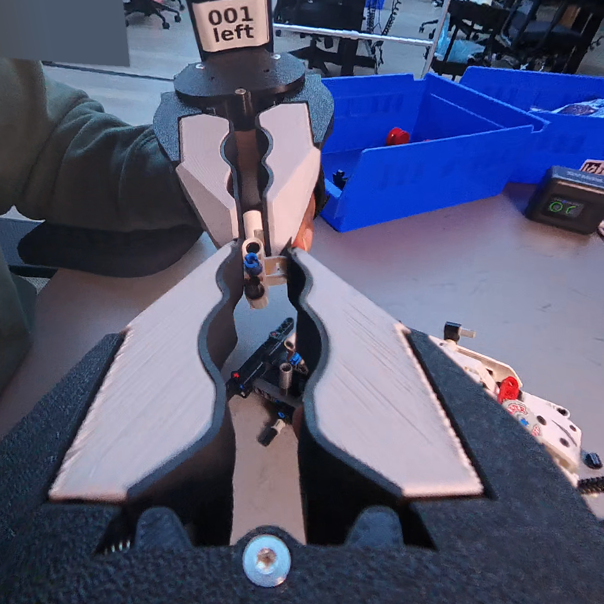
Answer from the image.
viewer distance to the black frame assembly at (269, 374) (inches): 12.1
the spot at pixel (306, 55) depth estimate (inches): 125.6
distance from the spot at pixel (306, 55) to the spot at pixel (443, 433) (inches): 144.2
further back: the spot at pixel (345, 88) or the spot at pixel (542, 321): spot at pixel (345, 88)
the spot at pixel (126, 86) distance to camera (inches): 108.7
